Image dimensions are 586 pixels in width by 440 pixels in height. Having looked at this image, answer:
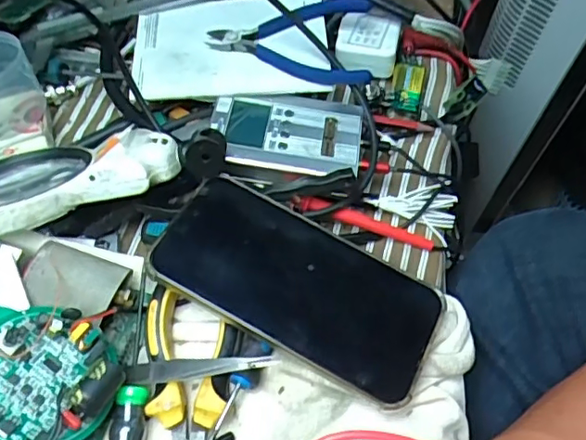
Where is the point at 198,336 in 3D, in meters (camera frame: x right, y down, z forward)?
(-0.056, 0.070, 0.338)

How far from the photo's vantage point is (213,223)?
33.3cm

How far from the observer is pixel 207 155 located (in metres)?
0.337

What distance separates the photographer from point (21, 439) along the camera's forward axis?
268 millimetres

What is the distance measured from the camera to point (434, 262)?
1.283 feet

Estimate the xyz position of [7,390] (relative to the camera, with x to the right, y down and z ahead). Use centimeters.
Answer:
(-13.8, 8.3, 27.4)

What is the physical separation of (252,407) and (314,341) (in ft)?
0.168

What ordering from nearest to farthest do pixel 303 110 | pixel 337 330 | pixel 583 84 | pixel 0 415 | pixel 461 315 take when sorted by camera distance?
pixel 0 415, pixel 337 330, pixel 461 315, pixel 303 110, pixel 583 84

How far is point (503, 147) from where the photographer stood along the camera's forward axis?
2.662ft

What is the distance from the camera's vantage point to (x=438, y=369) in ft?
1.070

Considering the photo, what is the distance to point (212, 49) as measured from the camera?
0.397m

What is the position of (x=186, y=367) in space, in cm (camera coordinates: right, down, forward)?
(-5.6, 7.7, 29.8)

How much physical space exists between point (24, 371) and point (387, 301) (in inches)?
7.72

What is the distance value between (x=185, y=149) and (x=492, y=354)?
0.801ft

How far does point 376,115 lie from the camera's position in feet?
1.395

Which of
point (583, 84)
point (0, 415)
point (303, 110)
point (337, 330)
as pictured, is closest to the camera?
point (0, 415)

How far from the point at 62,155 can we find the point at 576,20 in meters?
0.552

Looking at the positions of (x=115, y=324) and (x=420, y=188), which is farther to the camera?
(x=420, y=188)

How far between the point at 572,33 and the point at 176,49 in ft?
1.531

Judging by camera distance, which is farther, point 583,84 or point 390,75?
point 583,84

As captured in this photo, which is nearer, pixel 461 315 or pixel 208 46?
pixel 461 315

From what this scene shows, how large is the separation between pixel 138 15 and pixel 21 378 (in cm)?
27.1

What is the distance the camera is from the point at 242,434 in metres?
0.311
